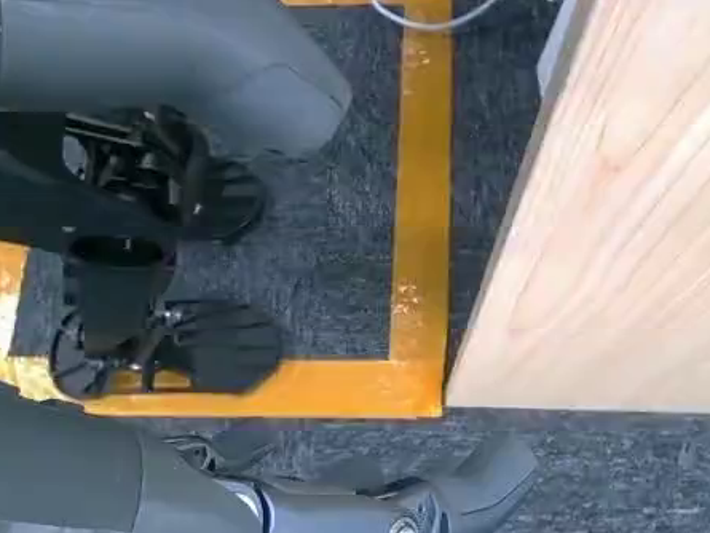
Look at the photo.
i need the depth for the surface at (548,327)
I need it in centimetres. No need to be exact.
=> roughly 49 centimetres
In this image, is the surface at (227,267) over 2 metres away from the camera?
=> no
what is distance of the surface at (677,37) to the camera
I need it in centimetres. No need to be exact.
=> roughly 22 centimetres
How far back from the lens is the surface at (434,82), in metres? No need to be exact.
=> roughly 0.93 metres
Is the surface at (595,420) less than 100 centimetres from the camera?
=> yes
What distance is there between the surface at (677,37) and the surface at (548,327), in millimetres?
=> roughly 301 millimetres
